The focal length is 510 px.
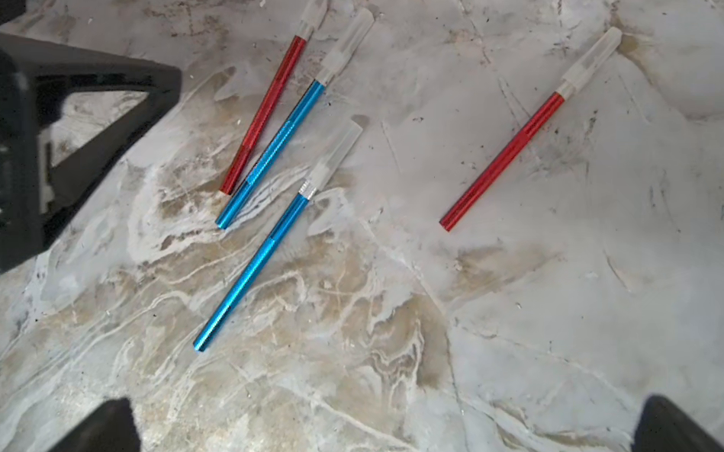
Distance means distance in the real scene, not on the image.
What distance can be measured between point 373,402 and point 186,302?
0.114 metres

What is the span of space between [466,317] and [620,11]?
0.606 ft

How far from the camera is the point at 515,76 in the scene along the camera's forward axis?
0.925 ft

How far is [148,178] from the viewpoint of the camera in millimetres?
305

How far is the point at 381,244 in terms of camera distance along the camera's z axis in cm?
28.8

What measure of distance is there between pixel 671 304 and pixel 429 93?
6.51 inches

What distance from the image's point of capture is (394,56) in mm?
290

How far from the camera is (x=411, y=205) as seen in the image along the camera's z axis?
287mm

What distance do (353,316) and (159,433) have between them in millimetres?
118

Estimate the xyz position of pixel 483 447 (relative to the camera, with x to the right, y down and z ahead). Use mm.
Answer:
(63, 103, 280)

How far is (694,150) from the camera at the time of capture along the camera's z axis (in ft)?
0.885

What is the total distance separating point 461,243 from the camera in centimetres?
28.3

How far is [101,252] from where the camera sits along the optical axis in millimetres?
306

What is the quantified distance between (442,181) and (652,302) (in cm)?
12.4

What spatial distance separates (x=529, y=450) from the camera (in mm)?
277

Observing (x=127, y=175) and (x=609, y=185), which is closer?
(x=609, y=185)

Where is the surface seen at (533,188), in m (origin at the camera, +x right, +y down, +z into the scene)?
(0.095, -0.020, 0.279)

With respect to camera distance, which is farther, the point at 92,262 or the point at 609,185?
the point at 92,262

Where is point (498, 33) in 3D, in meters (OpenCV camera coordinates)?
(0.080, -0.105, 0.283)

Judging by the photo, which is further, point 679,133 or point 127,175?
point 127,175

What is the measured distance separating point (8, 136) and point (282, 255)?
0.531 ft
